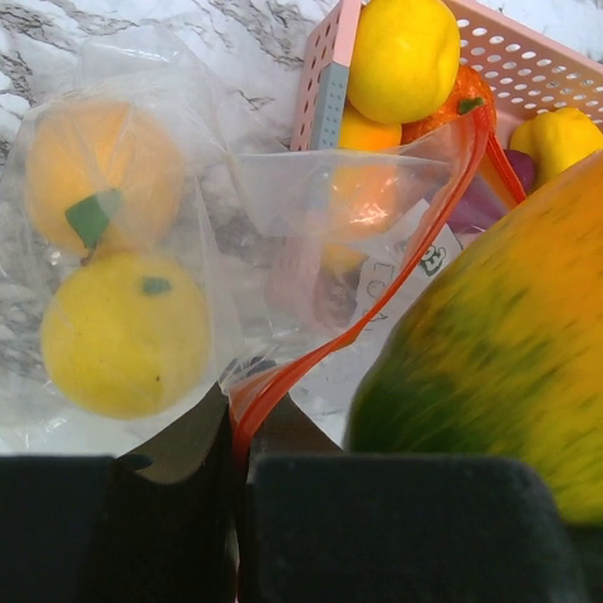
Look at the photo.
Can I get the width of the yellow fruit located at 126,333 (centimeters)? roughly 7.5 centimeters
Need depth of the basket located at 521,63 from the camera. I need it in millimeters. That's 338 millimeters.
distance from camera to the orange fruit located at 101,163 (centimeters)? 22.1 centimeters.
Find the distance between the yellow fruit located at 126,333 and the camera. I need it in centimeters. 21.5 centimeters.
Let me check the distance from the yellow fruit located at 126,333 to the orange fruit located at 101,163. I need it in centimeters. Approximately 7.7 centimeters.
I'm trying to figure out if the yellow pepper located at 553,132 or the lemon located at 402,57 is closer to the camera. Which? The lemon sits closer.
